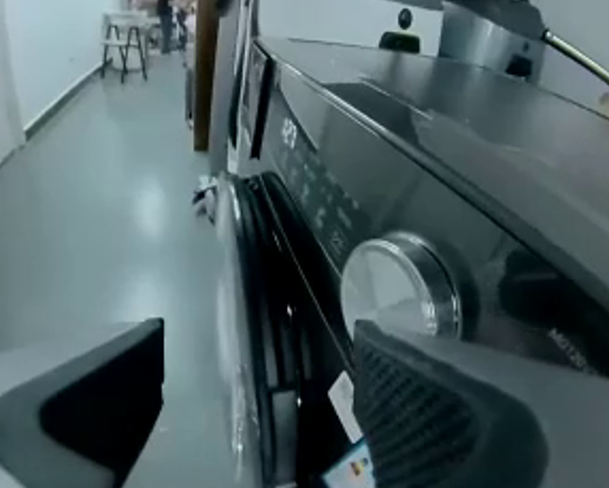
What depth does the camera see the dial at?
0.132 m
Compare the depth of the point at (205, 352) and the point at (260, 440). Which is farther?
The point at (205, 352)
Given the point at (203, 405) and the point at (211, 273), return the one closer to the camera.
The point at (203, 405)
